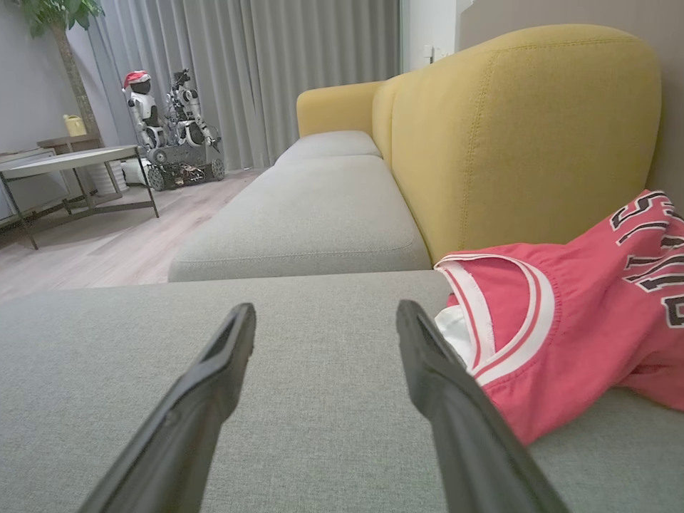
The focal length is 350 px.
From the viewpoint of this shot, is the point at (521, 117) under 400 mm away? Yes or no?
no
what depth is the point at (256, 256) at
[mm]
Depth: 710 mm.
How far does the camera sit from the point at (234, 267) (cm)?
It's roughly 70.5 cm from the lens.
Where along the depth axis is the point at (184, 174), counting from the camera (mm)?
Around 3245 mm.
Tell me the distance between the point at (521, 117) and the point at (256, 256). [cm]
~51.2 cm
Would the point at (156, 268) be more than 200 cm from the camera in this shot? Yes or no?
no
